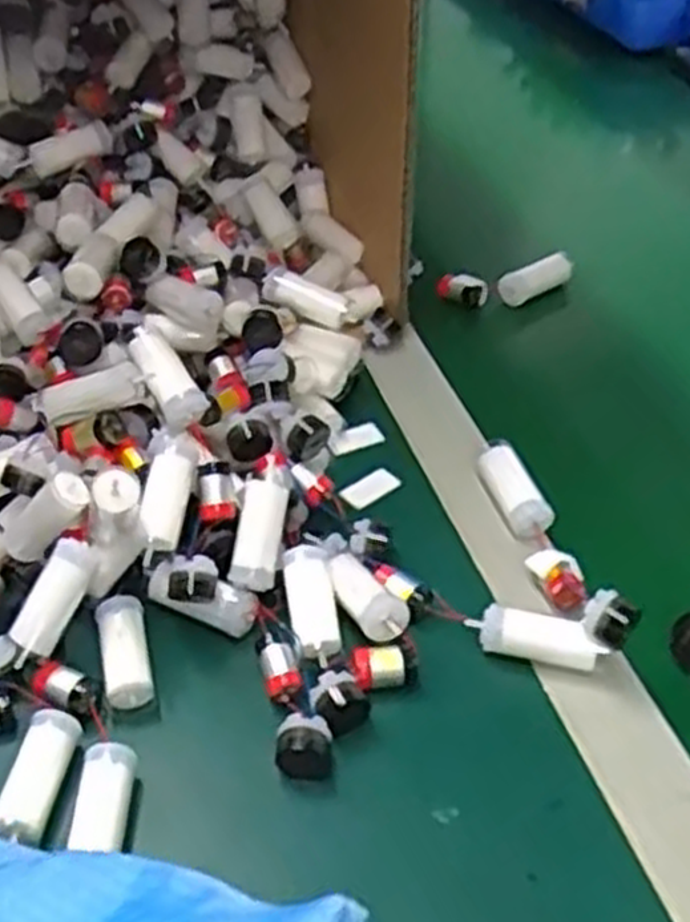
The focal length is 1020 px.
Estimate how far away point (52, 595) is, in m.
0.430
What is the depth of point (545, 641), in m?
0.433
